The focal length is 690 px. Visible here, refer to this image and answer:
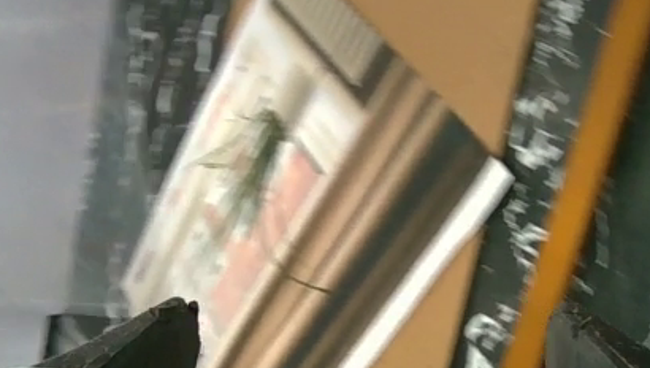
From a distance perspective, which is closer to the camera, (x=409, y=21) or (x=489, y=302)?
(x=489, y=302)

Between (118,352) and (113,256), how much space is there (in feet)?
2.238

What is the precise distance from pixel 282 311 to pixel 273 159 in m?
0.121

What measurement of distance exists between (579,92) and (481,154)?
6.9cm

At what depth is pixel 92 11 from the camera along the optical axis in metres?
0.809

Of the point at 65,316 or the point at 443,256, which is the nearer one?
the point at 443,256

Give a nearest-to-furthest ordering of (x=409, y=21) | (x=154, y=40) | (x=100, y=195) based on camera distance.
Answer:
(x=409, y=21) < (x=154, y=40) < (x=100, y=195)

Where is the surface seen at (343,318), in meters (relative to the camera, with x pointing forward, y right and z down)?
(0.487, 0.014, 0.096)

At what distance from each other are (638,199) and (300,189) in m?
0.264

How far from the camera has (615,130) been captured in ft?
1.148

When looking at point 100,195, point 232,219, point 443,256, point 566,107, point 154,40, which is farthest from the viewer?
point 100,195

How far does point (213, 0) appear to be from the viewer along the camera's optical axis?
65.2 centimetres

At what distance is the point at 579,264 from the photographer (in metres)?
0.358

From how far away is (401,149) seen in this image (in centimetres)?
45.9

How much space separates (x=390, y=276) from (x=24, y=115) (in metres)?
0.513

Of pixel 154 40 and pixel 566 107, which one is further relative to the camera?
pixel 154 40

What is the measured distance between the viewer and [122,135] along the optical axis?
0.763 m

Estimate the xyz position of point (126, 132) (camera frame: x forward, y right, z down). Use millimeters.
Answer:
(760, -207, -53)

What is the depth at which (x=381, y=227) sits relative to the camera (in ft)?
1.531

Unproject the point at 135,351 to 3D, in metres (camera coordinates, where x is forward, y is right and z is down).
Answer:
(0.114, -0.031, 0.027)

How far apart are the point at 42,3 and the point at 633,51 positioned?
64.3cm

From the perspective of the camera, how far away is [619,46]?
336 mm

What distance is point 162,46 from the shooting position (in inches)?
28.14
